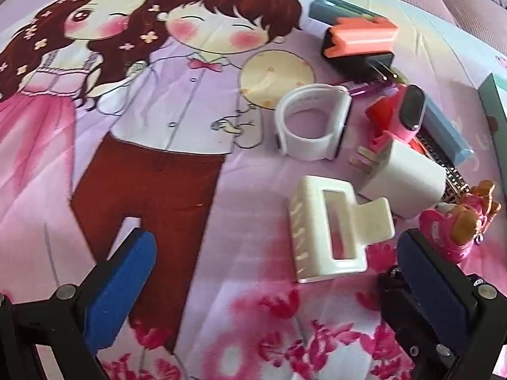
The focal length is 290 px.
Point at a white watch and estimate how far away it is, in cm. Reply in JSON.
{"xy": [290, 140], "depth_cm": 17.0}
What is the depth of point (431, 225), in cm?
14.8
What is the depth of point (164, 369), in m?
0.100
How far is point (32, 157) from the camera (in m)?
0.135
